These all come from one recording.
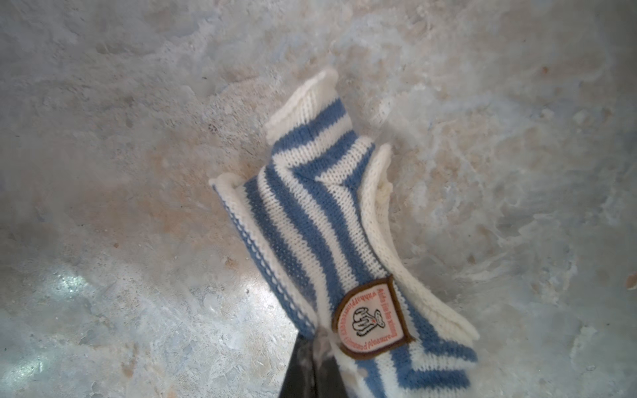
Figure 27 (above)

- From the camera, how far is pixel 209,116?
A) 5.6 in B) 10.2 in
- A)
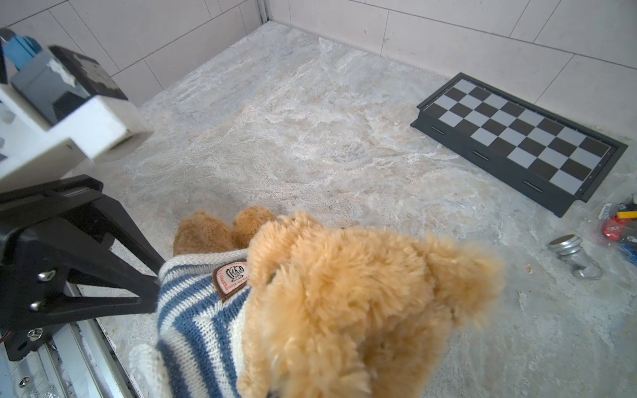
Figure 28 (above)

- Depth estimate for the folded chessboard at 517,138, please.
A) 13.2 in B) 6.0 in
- A)
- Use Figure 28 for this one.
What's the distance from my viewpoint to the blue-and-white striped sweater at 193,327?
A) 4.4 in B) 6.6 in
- A)
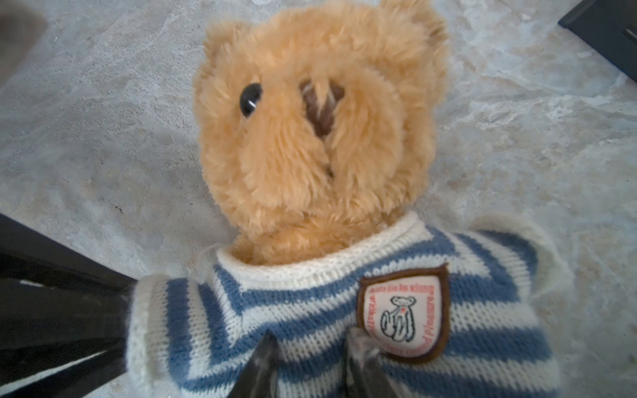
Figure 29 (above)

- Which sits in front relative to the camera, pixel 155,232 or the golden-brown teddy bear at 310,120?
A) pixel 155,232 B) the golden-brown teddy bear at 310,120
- B)
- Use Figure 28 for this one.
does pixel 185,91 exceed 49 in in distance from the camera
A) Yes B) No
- B)
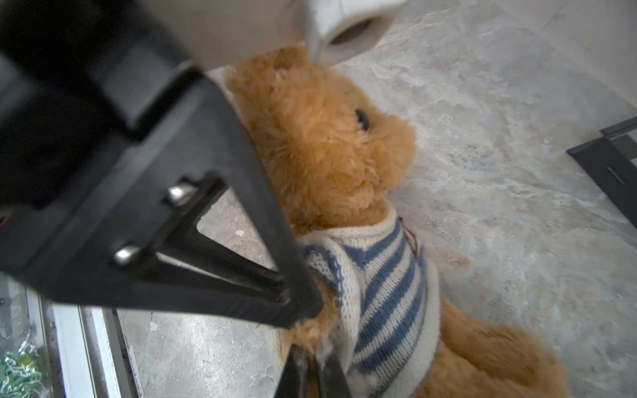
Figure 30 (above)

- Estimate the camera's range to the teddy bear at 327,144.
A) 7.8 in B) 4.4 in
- B)
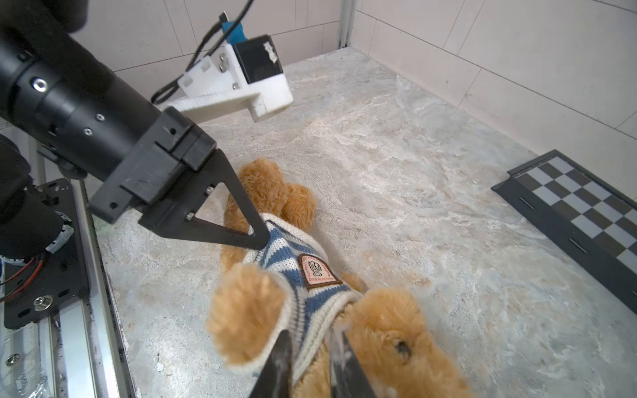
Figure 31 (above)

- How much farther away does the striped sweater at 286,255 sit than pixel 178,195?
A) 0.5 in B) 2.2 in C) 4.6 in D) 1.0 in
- D)
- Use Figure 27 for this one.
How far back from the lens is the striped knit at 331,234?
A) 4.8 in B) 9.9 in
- A)
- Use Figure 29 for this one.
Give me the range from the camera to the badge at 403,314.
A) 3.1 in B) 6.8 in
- A)
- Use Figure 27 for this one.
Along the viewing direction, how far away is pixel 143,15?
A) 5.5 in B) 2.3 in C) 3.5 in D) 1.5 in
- A)
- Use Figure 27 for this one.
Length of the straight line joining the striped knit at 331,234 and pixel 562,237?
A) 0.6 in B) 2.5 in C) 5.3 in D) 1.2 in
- C)
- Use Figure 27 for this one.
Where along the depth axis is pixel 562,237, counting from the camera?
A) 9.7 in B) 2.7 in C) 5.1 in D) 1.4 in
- C)
